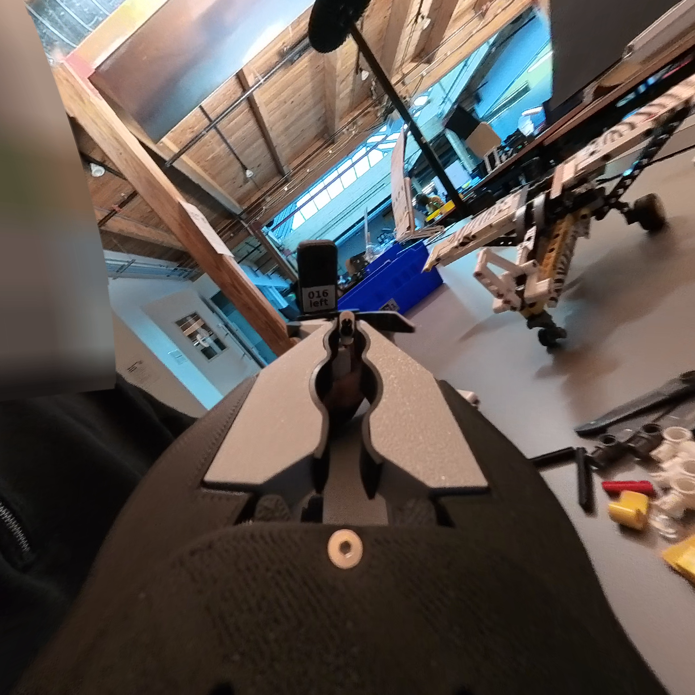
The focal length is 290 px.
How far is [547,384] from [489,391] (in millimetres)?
41

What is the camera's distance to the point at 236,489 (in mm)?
63

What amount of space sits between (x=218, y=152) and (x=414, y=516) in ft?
17.959

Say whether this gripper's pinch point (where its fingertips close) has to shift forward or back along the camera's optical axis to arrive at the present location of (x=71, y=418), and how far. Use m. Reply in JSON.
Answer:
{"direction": "forward", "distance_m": 0.109}

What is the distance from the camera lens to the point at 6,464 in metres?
0.205

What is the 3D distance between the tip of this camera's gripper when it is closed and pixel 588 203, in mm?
242

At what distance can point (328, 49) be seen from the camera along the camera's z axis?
1.592 metres

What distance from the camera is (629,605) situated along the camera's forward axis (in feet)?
0.306

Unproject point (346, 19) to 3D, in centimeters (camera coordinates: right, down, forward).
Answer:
(-0.6, -165.9, 147.4)

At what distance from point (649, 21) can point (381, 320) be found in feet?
1.317

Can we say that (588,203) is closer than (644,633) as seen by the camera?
No

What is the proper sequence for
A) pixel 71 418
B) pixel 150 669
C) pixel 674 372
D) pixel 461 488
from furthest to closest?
1. pixel 71 418
2. pixel 674 372
3. pixel 461 488
4. pixel 150 669

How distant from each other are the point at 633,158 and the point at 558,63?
0.716 feet

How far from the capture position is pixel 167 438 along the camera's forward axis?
337 mm

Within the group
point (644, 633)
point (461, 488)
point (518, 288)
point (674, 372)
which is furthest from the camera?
point (518, 288)

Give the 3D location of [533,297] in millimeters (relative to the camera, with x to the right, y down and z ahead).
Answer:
(132, -36, 207)

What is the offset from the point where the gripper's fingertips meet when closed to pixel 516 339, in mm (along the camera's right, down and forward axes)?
(153, 7, 112)

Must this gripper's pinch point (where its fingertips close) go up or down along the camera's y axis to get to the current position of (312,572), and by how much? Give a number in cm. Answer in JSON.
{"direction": "down", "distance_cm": 5.1}

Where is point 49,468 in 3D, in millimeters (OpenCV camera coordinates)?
(-227, 92, 222)

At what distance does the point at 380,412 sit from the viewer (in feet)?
0.268

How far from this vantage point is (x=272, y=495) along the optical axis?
64mm

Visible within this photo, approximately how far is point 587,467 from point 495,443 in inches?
3.90

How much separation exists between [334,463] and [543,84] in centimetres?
696.9

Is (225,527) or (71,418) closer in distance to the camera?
(225,527)

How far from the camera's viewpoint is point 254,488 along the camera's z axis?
0.207 ft

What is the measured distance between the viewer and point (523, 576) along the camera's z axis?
0.047 m

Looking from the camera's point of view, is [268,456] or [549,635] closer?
[549,635]
